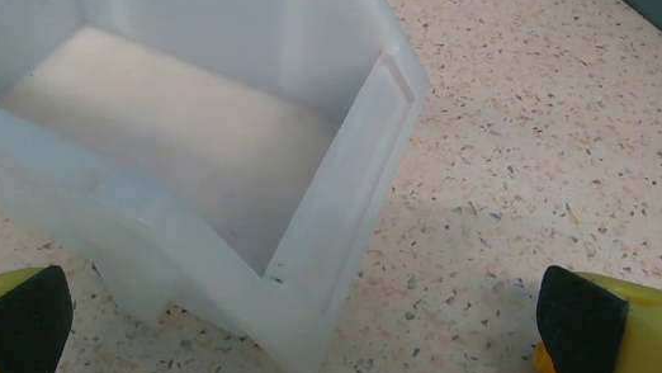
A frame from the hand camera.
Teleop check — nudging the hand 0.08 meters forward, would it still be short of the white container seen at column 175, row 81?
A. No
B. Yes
B

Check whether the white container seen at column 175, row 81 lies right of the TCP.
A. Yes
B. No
B

